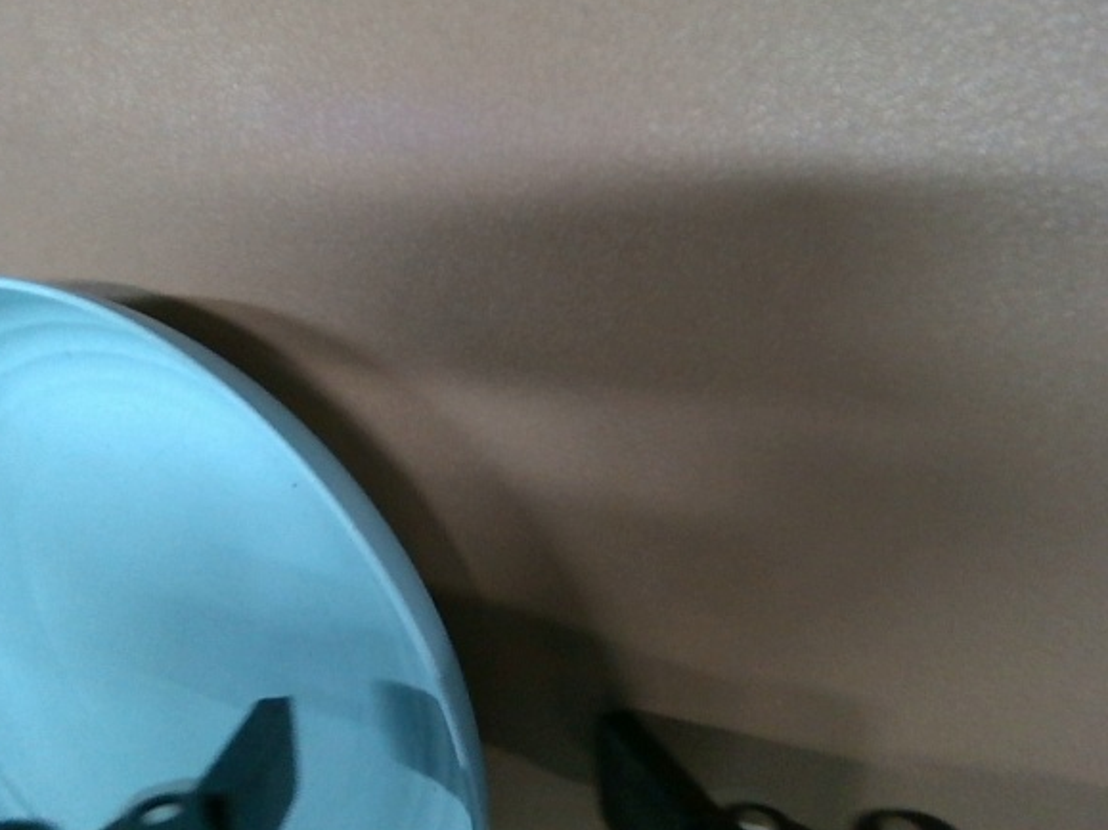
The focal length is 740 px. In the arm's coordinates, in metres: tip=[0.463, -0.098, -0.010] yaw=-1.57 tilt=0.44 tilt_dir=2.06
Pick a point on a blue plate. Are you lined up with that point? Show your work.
Blue plate: pixel (127, 549)
Where the gripper would land: (453, 719)
Offset right in the image: about -0.093 m
Offset up in the image: about 0.025 m
Image right, in the arm's axes = (cos(yaw), sin(yaw)) = (cos(-1.57), sin(-1.57)) = (0.001, -1.000)
Image up, in the arm's axes = (-sin(yaw), cos(yaw)) = (1.000, 0.001)
Move = offset right * image right + offset up * image up = -0.093 * (0.001, -1.000) + 0.025 * (1.000, 0.001) = (0.025, 0.093) m
Target = tip + move = (0.463, -0.098) + (0.025, 0.093) = (0.488, -0.005) m
Distance to move = sqrt(0.025^2 + 0.093^2) = 0.096 m
Lined up (within 0.02 m)? 0.096 >= 0.02, so no
